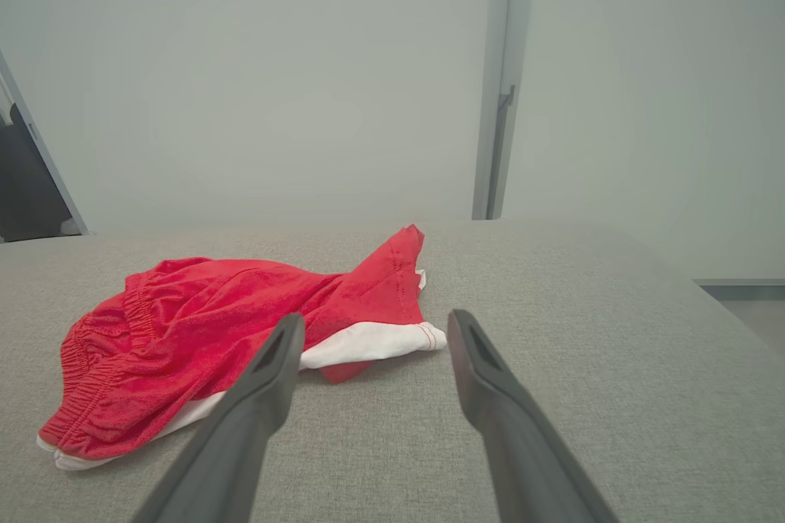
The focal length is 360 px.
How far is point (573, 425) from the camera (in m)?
0.222
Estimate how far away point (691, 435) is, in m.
0.210
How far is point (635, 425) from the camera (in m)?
0.219
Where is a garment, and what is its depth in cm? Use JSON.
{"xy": [166, 342], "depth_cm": 23.5}
